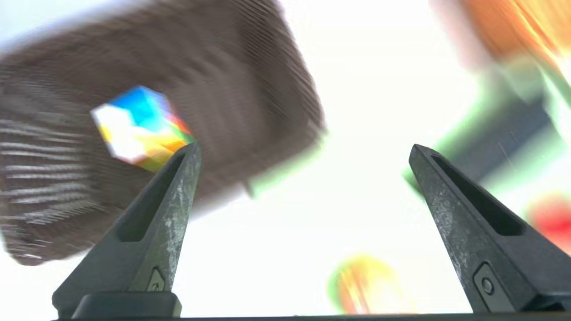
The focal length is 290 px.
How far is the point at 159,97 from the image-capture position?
1.157ft

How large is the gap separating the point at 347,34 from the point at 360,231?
0.242 m

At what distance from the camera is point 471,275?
0.084 m

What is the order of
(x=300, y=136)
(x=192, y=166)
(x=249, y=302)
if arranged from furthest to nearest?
(x=249, y=302), (x=300, y=136), (x=192, y=166)

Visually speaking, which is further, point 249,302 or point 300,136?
point 249,302

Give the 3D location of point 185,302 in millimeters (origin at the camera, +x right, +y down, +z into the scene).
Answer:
(-109, 154, 314)

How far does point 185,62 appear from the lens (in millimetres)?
346

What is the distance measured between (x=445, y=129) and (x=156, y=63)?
34.4 cm

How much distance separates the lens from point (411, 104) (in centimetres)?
33.9

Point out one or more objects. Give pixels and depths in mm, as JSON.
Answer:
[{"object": "cube", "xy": [140, 129], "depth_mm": 278}]

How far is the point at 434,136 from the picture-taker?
330 millimetres

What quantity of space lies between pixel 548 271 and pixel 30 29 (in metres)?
0.568

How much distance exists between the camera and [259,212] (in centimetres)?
32.7

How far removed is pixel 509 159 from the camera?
0.321m

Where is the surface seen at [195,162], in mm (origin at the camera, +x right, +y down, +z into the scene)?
(-37, 0, 118)

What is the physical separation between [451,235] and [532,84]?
0.355 m

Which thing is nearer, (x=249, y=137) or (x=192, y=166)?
(x=192, y=166)

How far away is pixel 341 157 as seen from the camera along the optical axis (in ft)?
1.093
